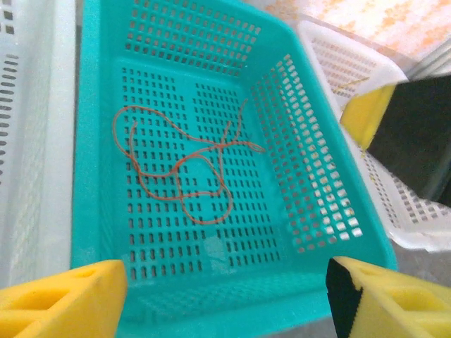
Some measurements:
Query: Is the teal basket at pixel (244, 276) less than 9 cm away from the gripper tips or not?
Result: no
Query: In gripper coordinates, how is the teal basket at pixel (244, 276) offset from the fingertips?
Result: 2.0 cm to the right, then 15.3 cm down, then 14.1 cm forward
